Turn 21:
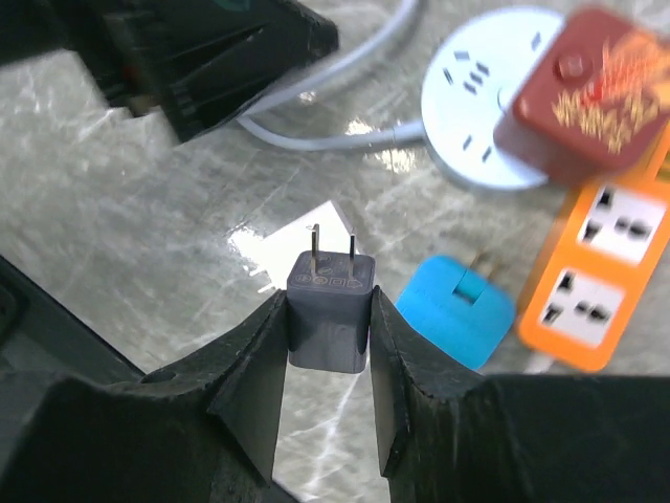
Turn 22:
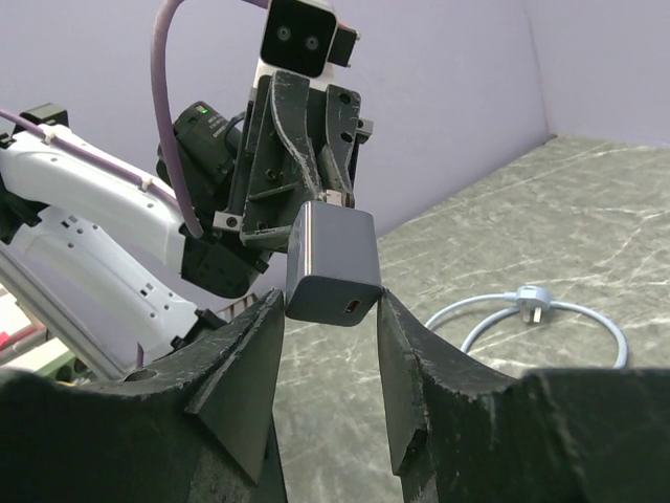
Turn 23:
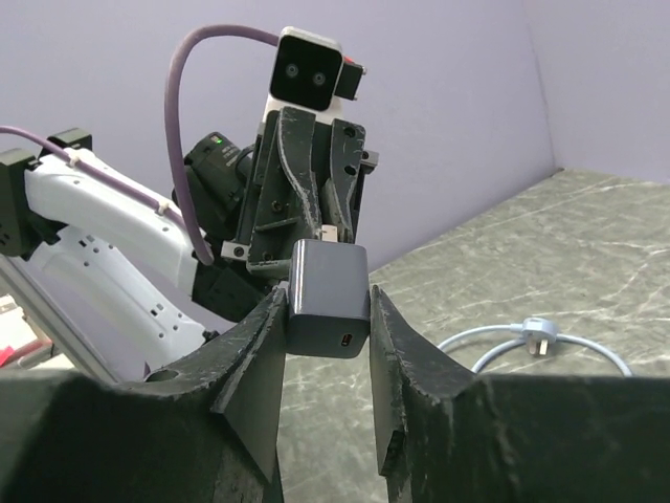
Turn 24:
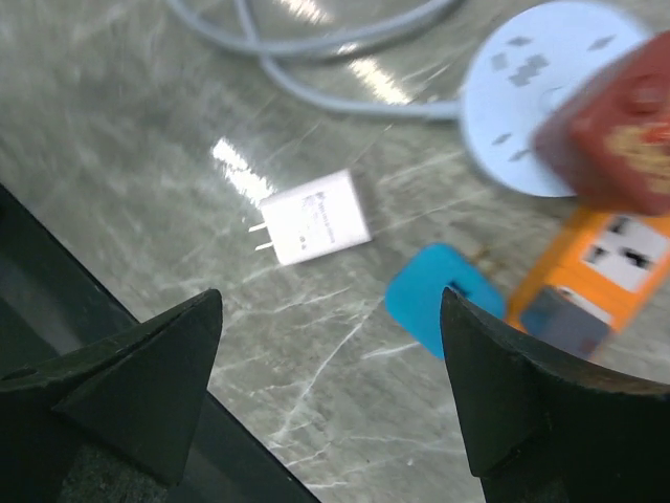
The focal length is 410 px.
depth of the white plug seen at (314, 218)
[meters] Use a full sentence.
The scene depth at the white plug seen at (314, 218) is 0.247 meters.

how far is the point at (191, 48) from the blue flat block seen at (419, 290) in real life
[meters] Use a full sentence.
The straight-line distance between the blue flat block seen at (419, 290) and the point at (191, 48) is 0.216 meters.

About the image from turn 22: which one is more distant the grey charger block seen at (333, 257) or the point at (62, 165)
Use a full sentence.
In terms of distance to the camera, between the grey charger block seen at (333, 257) and the point at (62, 165) the larger belongs to the point at (62, 165).

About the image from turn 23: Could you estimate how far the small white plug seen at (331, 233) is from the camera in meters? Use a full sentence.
The z-distance from the camera to the small white plug seen at (331, 233) is 0.170 meters.

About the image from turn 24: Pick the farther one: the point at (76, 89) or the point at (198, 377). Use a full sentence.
Out of the point at (76, 89) and the point at (198, 377), the one further from the camera is the point at (76, 89).

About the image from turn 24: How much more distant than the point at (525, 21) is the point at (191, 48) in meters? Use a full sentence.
Along the optical axis, the point at (191, 48) is offset behind the point at (525, 21) by 0.056 meters.

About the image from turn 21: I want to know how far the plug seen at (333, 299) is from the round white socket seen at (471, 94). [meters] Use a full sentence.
The plug seen at (333, 299) and the round white socket seen at (471, 94) sit about 0.165 meters from each other.

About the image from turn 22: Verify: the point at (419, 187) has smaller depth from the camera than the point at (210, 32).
No

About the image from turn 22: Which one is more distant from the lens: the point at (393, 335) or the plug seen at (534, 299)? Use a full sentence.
Looking at the point at (393, 335) and the plug seen at (534, 299), the one further back is the plug seen at (534, 299).

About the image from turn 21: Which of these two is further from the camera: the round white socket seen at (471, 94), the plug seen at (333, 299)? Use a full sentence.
Of the round white socket seen at (471, 94) and the plug seen at (333, 299), the one with the larger depth is the round white socket.

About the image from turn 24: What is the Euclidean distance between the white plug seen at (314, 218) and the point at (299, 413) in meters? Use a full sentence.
The estimated distance from the point at (299, 413) to the white plug seen at (314, 218) is 0.146 meters.

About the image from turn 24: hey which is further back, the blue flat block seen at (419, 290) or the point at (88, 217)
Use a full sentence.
Of the blue flat block seen at (419, 290) and the point at (88, 217), the one with the larger depth is the point at (88, 217).

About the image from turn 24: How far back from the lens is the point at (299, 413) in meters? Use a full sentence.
The range from the camera to the point at (299, 413) is 0.297 meters.

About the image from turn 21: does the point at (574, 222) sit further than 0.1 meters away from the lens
Yes

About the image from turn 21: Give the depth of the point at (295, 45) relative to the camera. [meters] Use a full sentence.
In camera coordinates, the point at (295, 45) has a depth of 0.173 meters.

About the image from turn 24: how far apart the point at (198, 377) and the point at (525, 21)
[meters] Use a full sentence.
The 3D distance between the point at (198, 377) and the point at (525, 21) comes to 0.227 meters.

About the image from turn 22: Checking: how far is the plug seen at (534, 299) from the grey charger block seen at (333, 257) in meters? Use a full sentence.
The Euclidean distance from the plug seen at (534, 299) to the grey charger block seen at (333, 257) measures 0.389 meters.

